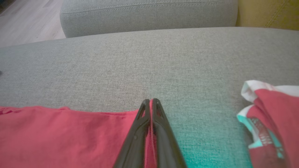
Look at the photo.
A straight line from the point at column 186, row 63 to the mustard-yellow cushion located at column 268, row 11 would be 11.1 inches long.
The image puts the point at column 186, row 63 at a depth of 5.4 inches.
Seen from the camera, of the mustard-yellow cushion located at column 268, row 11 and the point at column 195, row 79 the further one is the mustard-yellow cushion located at column 268, row 11.
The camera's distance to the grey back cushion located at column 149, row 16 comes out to 11.8 inches.
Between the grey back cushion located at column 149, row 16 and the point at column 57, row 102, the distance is 11.6 inches.
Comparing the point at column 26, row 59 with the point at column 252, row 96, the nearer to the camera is the point at column 252, row 96.
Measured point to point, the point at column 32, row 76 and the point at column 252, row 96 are 10.2 inches apart.
